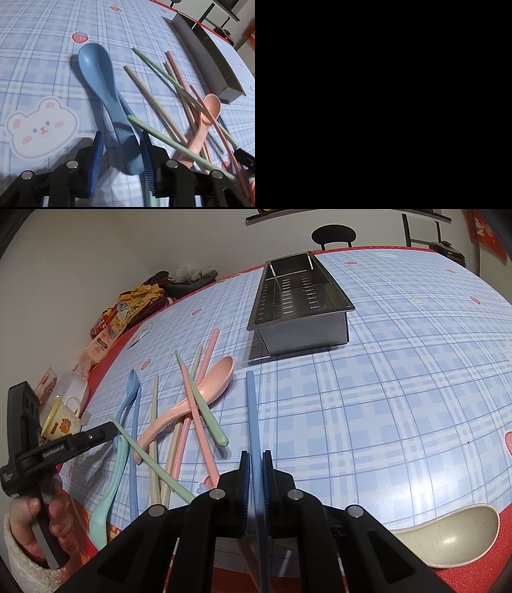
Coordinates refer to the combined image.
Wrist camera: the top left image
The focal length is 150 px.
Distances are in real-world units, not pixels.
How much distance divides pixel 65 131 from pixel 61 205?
8.4cm

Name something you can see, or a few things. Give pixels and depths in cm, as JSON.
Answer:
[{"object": "worktop", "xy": [11, 52], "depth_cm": 13.7}, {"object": "blue spoon", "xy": [102, 89], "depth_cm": 15.5}]

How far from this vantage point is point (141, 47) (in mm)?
240

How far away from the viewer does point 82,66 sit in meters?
0.158

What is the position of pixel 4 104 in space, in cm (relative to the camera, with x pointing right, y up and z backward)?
(-11.5, -0.2, -10.8)

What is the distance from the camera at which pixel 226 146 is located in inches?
6.72

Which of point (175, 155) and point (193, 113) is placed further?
point (193, 113)

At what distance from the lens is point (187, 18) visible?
0.378m

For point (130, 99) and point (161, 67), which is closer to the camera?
point (130, 99)

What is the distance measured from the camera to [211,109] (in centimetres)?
21.1

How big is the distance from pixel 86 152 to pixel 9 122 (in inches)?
3.24

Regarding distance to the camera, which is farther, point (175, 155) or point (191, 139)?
point (191, 139)

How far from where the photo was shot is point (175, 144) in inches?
5.55

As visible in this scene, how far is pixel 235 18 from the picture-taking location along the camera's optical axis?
1267 mm

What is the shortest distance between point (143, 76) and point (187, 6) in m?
1.449

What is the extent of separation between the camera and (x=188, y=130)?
0.186 m

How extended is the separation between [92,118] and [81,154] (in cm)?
6.1

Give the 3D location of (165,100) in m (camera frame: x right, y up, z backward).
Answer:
(0.050, 0.003, -0.196)
